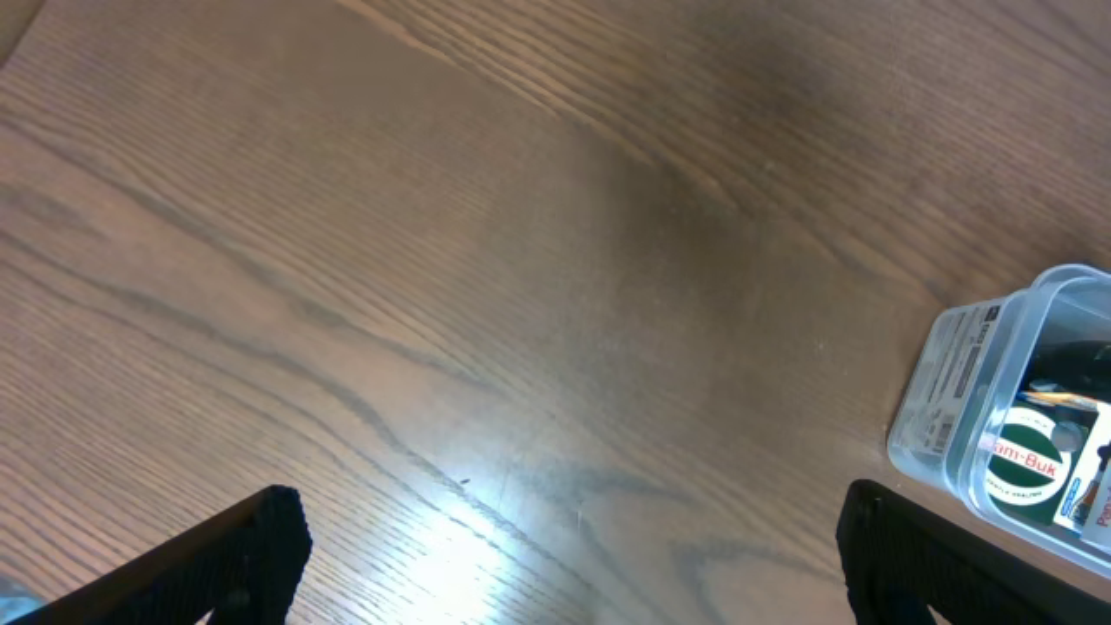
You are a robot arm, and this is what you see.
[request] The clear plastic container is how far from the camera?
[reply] 30.0cm
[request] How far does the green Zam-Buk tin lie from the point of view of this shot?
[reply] 32.5cm
